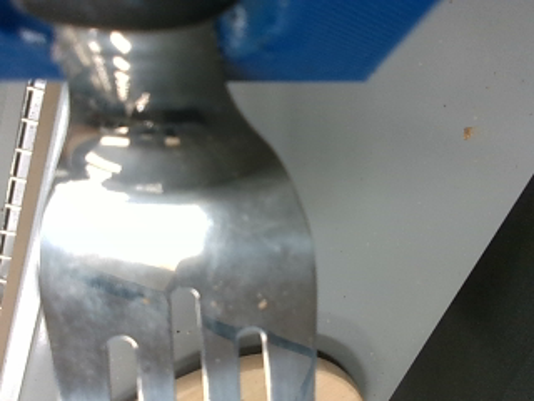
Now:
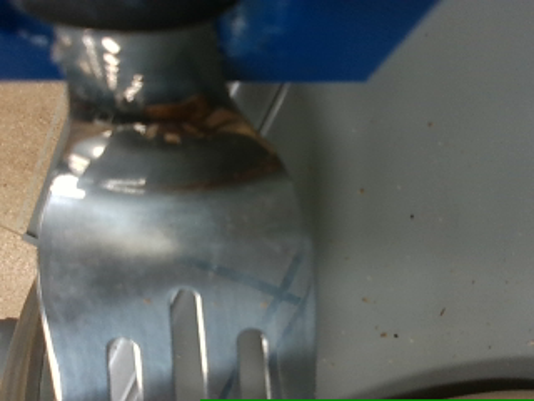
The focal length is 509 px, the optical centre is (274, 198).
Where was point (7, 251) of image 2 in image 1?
out of view
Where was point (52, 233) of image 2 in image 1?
moved
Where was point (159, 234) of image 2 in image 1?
moved
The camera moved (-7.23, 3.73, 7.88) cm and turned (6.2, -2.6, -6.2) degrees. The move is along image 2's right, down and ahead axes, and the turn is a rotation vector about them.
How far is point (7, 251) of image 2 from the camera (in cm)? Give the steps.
Same point in image 1: out of view, so can't triangulate
Estimated depth ≈ 38.1 cm
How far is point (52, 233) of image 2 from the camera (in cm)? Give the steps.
Same point in image 1: it moved, so can't triangulate
Estimated depth ≈ 7.6 cm
